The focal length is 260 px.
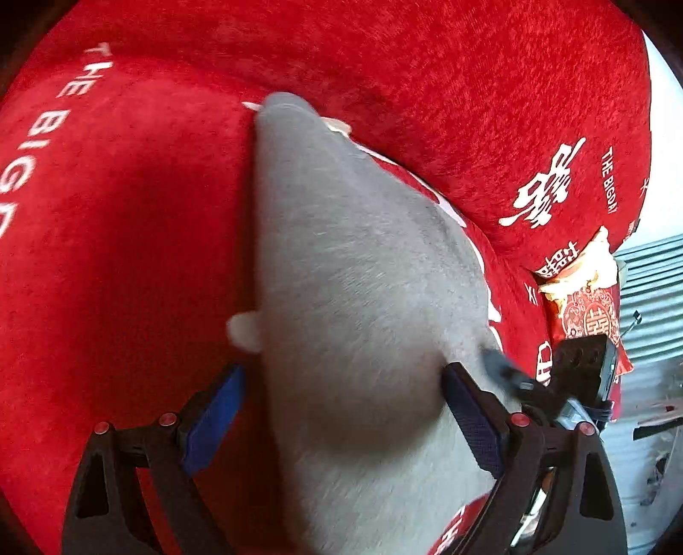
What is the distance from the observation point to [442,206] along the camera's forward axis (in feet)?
1.098

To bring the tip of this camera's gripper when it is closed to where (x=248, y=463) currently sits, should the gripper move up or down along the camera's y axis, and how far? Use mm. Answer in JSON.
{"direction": "down", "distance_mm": 45}

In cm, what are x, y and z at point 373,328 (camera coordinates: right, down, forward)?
(1.2, 1.6, 11.1)

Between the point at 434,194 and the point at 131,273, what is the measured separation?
0.349 meters

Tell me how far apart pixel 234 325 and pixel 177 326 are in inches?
1.10

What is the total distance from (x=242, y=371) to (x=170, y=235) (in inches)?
2.94

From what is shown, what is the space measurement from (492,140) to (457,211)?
0.172 metres

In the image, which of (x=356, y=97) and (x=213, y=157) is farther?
(x=356, y=97)

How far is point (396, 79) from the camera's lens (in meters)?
0.148

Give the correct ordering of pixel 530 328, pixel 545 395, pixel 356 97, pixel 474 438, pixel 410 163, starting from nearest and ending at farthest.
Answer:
pixel 474 438 → pixel 545 395 → pixel 356 97 → pixel 410 163 → pixel 530 328

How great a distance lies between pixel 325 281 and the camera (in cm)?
11.3

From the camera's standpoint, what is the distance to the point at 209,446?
7.0 cm

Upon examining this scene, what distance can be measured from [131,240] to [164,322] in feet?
0.145

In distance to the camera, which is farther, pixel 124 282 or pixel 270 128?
pixel 270 128

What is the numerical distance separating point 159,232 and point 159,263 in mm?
17

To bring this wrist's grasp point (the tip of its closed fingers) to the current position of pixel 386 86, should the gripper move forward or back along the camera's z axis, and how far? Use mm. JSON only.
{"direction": "forward", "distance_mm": 24}

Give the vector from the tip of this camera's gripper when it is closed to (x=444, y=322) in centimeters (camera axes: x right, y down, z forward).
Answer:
(5.4, -1.8, 0.4)

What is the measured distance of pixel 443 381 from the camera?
11.4 centimetres

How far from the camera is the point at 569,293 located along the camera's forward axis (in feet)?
1.943

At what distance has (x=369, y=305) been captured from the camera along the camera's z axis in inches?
4.49

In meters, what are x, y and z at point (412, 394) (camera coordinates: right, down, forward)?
(0.030, 0.045, 0.106)

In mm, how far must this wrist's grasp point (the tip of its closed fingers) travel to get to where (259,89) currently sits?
218

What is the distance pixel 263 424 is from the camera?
4.26 inches

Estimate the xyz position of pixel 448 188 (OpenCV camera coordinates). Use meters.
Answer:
(0.132, -0.131, 0.300)

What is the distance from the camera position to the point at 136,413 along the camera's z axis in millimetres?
77

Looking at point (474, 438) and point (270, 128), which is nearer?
point (474, 438)

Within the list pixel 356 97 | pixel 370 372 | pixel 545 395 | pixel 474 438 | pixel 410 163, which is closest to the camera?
pixel 474 438
